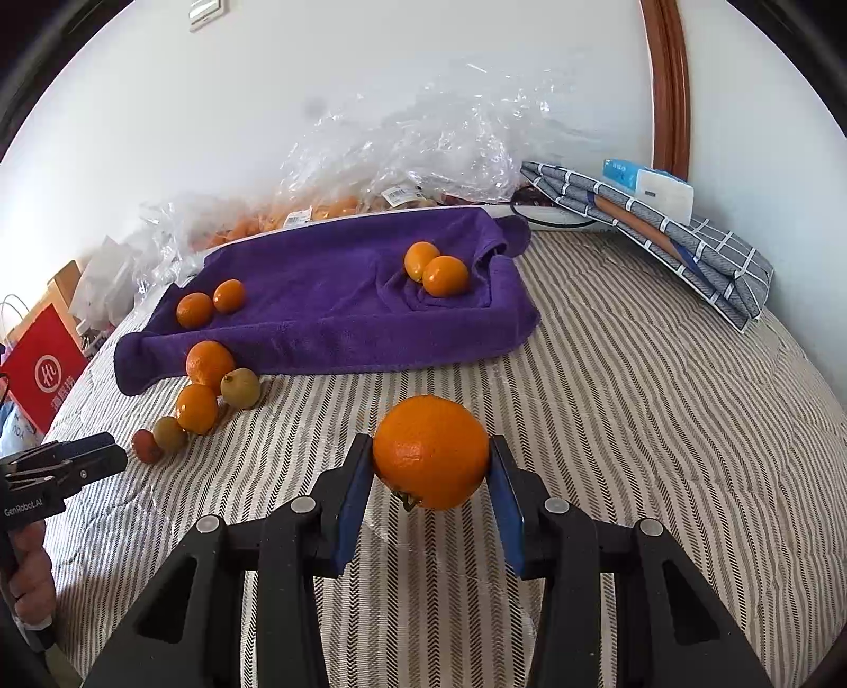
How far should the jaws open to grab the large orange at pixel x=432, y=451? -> 41 millimetres.
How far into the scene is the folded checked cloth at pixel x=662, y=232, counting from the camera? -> 232 millimetres.
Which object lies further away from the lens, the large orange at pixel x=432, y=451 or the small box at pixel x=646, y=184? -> The small box.
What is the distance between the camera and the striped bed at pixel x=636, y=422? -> 153 millimetres.
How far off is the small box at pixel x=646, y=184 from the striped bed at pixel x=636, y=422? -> 310 millimetres.
